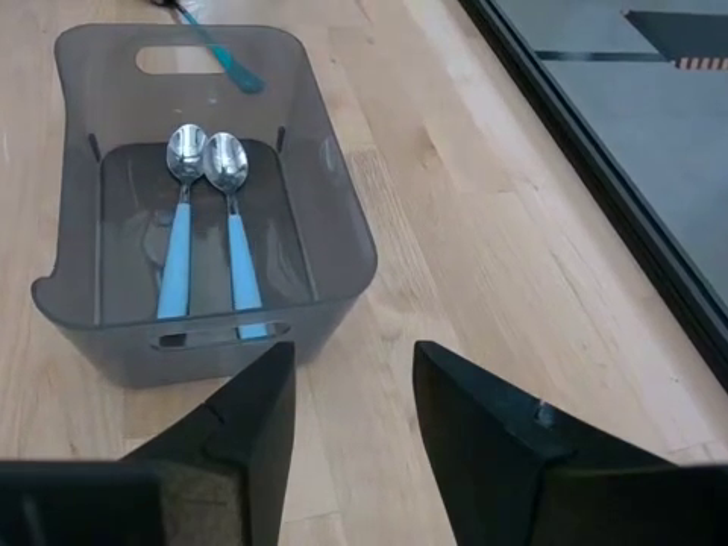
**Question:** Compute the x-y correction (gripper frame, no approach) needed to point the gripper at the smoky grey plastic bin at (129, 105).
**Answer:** 125 mm left, 48 mm up

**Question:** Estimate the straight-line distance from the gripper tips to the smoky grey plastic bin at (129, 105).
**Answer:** 272 mm

